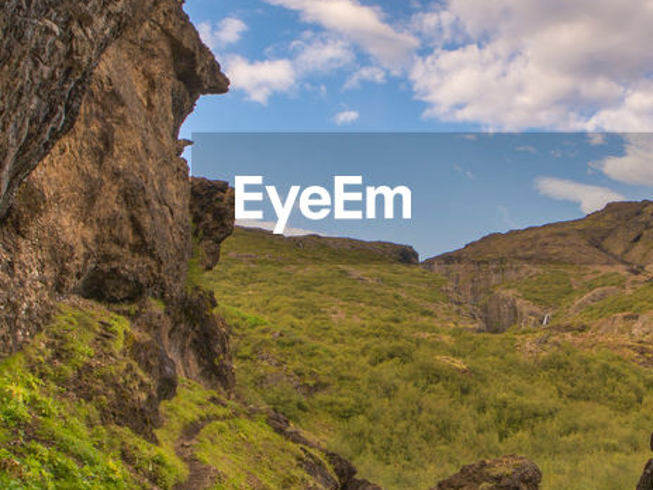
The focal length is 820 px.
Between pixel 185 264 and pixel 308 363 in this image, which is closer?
pixel 185 264

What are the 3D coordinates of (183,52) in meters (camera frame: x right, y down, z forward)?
(-3.92, -5.56, 24.31)

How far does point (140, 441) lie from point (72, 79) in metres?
7.86

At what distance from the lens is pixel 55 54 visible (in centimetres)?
940

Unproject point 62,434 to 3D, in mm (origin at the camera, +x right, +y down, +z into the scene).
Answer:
(-4089, 2995, 14336)

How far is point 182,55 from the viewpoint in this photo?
960 inches

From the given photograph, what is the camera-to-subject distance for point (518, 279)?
7172 centimetres

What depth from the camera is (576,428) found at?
3392cm

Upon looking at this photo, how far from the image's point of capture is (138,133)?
21.2 meters

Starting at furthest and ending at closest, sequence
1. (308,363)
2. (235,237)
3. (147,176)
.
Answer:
(235,237) → (308,363) → (147,176)

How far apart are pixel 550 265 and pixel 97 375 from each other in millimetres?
59772

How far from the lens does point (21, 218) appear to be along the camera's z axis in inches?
673

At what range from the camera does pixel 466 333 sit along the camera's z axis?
4852 cm

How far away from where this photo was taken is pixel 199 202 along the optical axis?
2702cm

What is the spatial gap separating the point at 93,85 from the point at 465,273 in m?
60.7

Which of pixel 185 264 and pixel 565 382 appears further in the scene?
pixel 565 382

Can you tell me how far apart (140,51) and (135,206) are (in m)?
4.72

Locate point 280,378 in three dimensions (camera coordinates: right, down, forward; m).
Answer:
(-1.61, 5.34, 34.72)

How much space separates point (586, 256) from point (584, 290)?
9.82 meters

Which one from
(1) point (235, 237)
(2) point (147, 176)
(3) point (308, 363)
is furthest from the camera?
(1) point (235, 237)

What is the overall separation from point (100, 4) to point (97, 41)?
1.89 feet

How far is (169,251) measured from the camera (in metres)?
22.3
